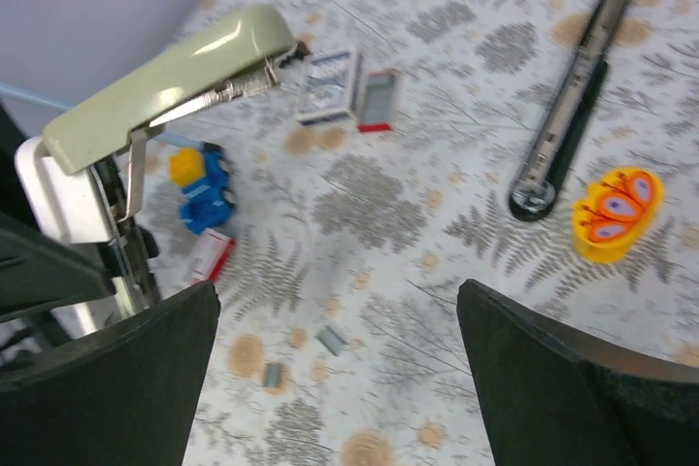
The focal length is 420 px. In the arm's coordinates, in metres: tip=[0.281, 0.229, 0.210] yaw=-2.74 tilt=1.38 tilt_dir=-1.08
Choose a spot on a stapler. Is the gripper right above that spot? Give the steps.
Stapler: at (216, 68)
Going straight down, the gripper lands at: (460, 376)
Error right in the image ≈ -0.015 m
Error up in the image ≈ 0.059 m
Image right, in the arm's axes = (cos(yaw), sin(yaw)) = (cos(-2.74), sin(-2.74)) = (-0.920, -0.391)
Image up, in the arm's axes = (-sin(yaw), cos(yaw)) = (0.391, -0.920)
Move = error right × image right + error up × image up = -0.015 × (-0.920, -0.391) + 0.059 × (0.391, -0.920) = (0.037, -0.048) m
Target = tip + move = (0.281, 0.229) + (0.037, -0.048) = (0.318, 0.181) m
Length of the move = √(0.037² + (-0.048)²) = 0.061 m
Lined up (within 0.02 m)? 0.061 ≥ 0.02, so no
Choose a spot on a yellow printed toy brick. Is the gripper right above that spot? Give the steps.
Yellow printed toy brick: at (187, 170)
Going straight down, the gripper lands at: (460, 376)
Error right in the image ≈ -0.246 m
Error up in the image ≈ 0.224 m
Image right, in the arm's axes = (cos(yaw), sin(yaw)) = (cos(-2.74), sin(-2.74)) = (-0.920, -0.391)
Image up, in the arm's axes = (-sin(yaw), cos(yaw)) = (0.391, -0.920)
Move = error right × image right + error up × image up = -0.246 × (-0.920, -0.391) + 0.224 × (0.391, -0.920) = (0.314, -0.110) m
Target = tip + move = (0.281, 0.229) + (0.314, -0.110) = (0.595, 0.119) m
Length of the move = √(0.314² + (-0.110)²) = 0.333 m
Lined up (within 0.02 m)? 0.333 ≥ 0.02, so no
